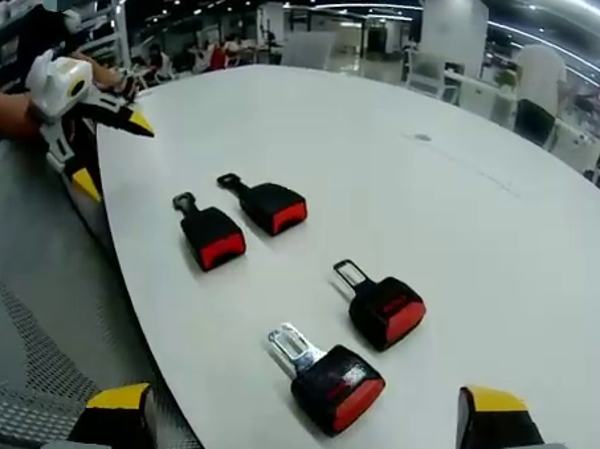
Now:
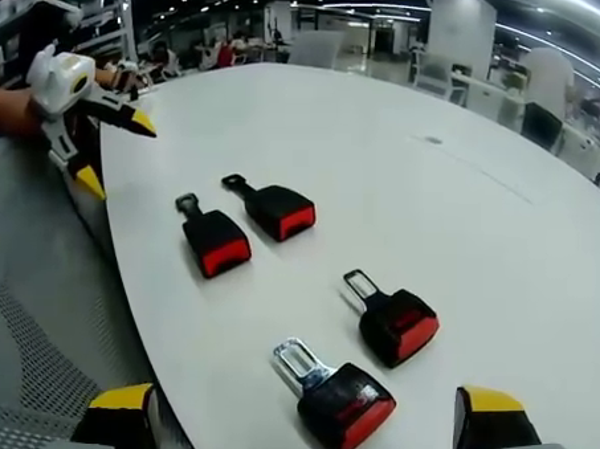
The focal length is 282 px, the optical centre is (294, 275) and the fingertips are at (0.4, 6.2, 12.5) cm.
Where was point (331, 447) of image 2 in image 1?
[324, 426]
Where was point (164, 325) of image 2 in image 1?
[164, 316]
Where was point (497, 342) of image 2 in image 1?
[487, 328]
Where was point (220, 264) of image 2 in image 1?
[216, 257]
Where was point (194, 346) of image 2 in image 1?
[192, 334]
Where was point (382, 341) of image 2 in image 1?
[370, 325]
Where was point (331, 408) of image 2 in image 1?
[323, 388]
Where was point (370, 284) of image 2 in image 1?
[359, 272]
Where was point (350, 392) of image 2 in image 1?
[340, 373]
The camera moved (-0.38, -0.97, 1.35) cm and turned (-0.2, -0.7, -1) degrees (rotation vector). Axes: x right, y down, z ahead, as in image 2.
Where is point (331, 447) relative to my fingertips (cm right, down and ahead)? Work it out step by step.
Same point in image 1: (324, 426)
Lens distortion: too large to triangulate
Depth ≈ 15.8 cm
Right of the camera ≈ 2.4 cm
Down from the camera ≈ 11.2 cm
From the fingertips = (right, down, depth) - fingertips = (2.4, 11.2, 15.8) - (0.4, 6.2, 12.5) = (2.0, 5.0, 3.3) cm
Between the fingers? no
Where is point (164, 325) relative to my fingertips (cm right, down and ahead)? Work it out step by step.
Same point in image 1: (164, 316)
Lens distortion: too large to triangulate
Depth ≈ 22.8 cm
Right of the camera ≈ -11.5 cm
Down from the camera ≈ 4.4 cm
From the fingertips = (right, down, depth) - fingertips = (-11.5, 4.4, 22.8) - (0.4, 6.2, 12.5) = (-11.9, -1.8, 10.3) cm
Between the fingers? no
